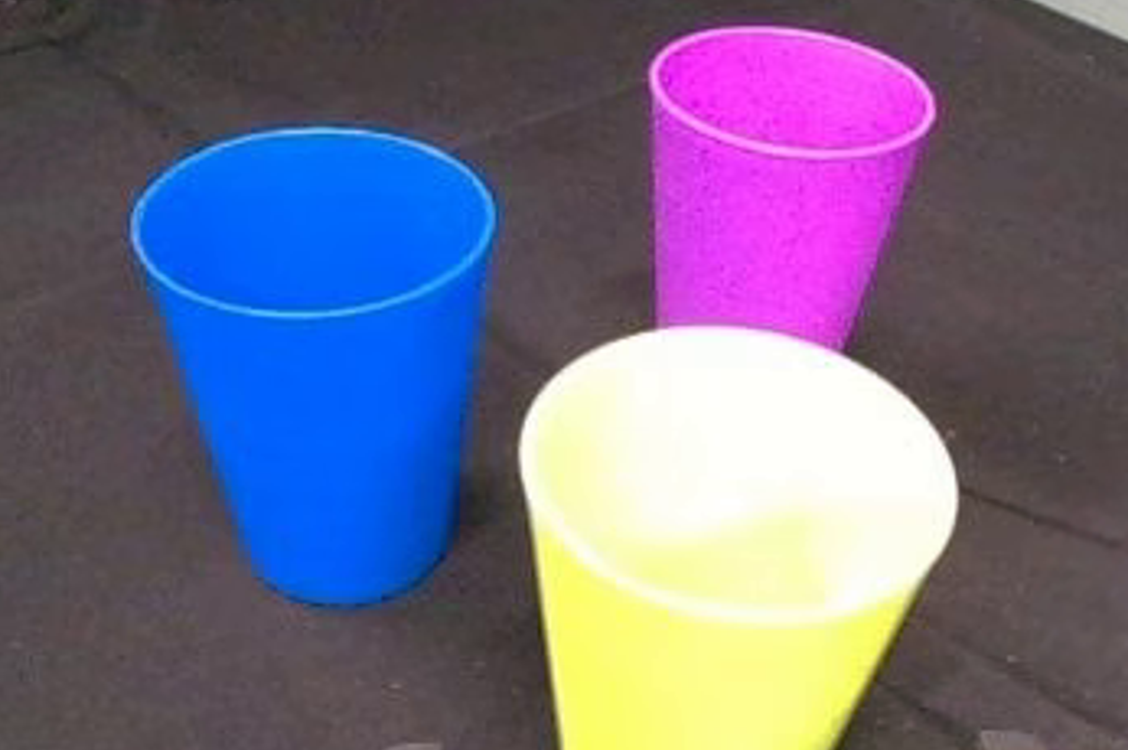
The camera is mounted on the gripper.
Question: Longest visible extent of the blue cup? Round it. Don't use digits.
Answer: Four inches.

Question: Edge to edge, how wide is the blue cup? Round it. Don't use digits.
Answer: Two inches.

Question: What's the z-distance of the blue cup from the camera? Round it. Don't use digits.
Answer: Eight inches.

